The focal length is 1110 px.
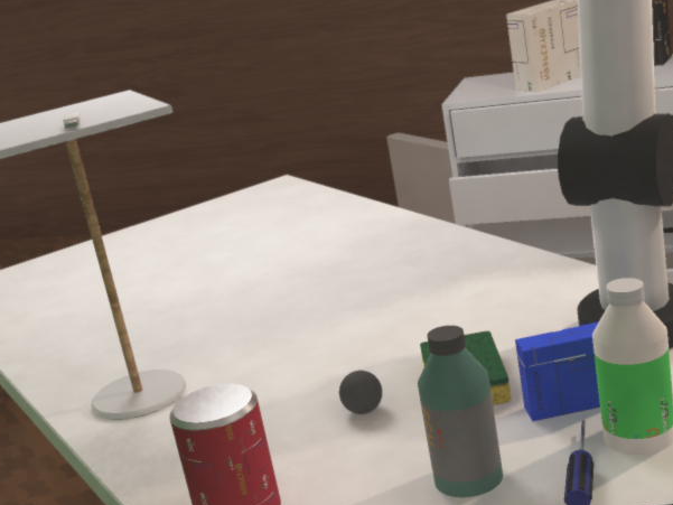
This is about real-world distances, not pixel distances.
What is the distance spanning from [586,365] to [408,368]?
0.223 m

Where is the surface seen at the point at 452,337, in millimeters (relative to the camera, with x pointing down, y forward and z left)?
(68, 887, -93)

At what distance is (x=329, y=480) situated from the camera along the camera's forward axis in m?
0.980

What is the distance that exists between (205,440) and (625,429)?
349mm

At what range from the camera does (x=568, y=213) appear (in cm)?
221.2

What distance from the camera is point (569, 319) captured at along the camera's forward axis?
120.3 centimetres

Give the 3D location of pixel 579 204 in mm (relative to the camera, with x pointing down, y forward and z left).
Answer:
(-48, 1098, -242)

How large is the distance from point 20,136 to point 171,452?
13.38 inches

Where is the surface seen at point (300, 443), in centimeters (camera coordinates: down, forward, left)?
(18.2, 105.3, 3.4)

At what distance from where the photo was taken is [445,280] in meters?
1.377

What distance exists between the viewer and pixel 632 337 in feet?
2.943

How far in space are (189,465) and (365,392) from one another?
0.219m

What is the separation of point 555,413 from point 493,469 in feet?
0.403

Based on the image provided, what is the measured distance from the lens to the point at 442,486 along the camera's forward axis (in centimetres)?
92.4

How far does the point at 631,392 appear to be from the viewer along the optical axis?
2.984 ft

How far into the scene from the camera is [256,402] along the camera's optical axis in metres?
0.914

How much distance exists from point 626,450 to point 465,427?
0.488ft

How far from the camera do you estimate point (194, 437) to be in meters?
0.890
